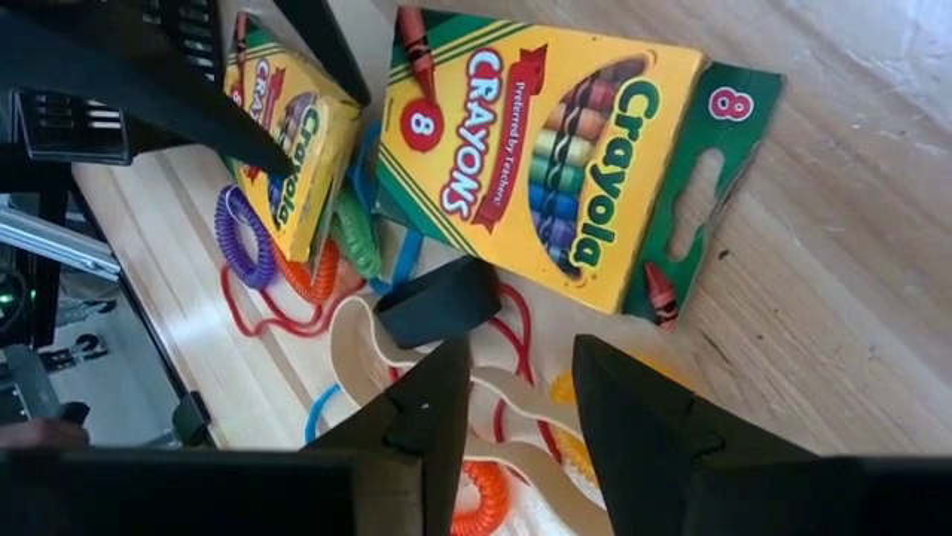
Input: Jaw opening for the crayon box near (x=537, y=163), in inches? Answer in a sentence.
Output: The width of the crayon box near (x=537, y=163) is 2.7 inches.
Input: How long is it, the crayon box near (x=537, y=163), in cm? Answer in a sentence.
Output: Lengthwise, the crayon box near (x=537, y=163) comes in at around 11.0 centimeters.
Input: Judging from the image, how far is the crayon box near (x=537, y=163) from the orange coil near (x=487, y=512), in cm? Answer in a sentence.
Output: The distance of the crayon box near (x=537, y=163) from the orange coil near (x=487, y=512) is about 13.5 centimeters.
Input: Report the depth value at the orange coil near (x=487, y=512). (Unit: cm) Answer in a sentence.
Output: From where the picture was taken, the orange coil near (x=487, y=512) is about 18.7 centimeters away.
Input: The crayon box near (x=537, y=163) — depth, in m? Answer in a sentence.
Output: The depth of the crayon box near (x=537, y=163) is 0.139 meters.
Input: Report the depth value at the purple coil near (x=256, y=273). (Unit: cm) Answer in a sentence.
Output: From the viewpoint of this photo, the purple coil near (x=256, y=273) is 25.6 centimeters away.
